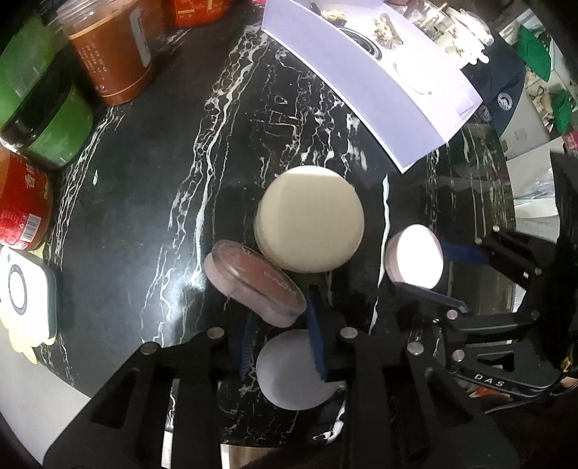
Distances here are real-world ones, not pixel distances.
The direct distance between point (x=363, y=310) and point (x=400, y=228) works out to 7 cm.
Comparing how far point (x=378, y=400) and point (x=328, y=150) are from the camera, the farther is point (x=328, y=150).
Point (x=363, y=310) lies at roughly 15 cm from the camera.
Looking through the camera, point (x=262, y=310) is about 10 cm away.
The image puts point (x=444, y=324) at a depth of 10 cm.
